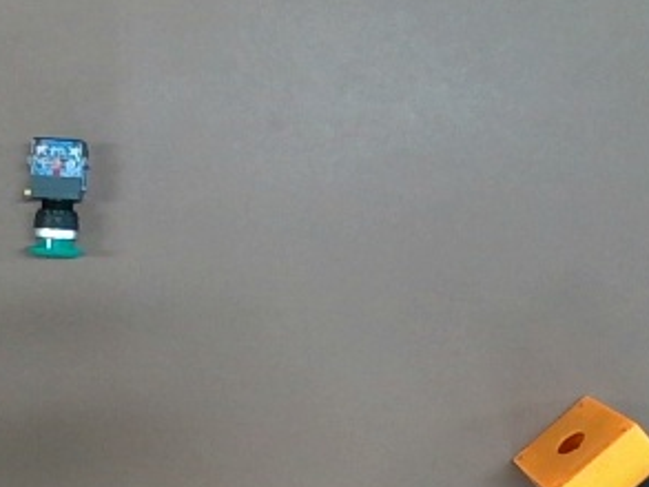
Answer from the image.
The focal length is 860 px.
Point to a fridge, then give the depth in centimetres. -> not found
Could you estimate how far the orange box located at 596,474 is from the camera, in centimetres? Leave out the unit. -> 57.0
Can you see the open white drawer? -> no
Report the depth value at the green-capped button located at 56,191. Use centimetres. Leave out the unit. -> 55.3
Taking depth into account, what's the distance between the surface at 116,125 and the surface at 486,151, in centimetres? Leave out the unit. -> 25.7
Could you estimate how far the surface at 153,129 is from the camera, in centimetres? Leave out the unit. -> 58.6
